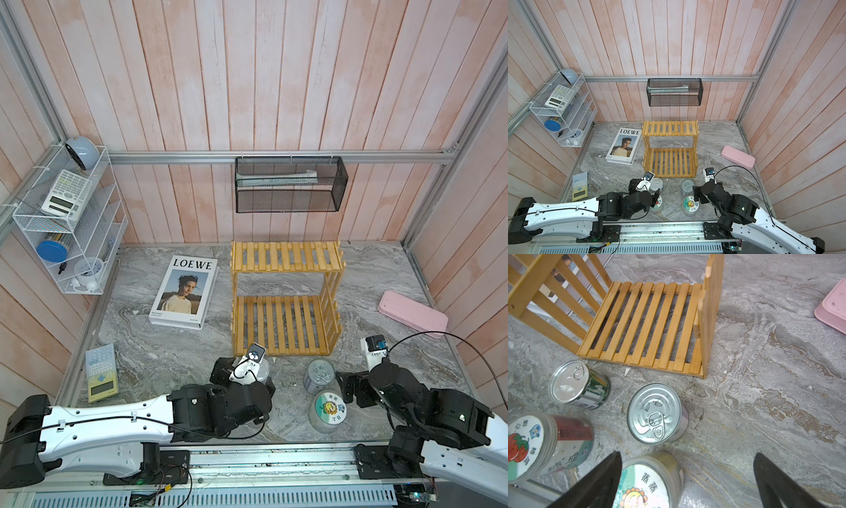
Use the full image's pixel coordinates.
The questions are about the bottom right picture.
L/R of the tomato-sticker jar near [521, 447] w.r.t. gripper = Left
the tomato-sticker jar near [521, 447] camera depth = 18.5 centimeters
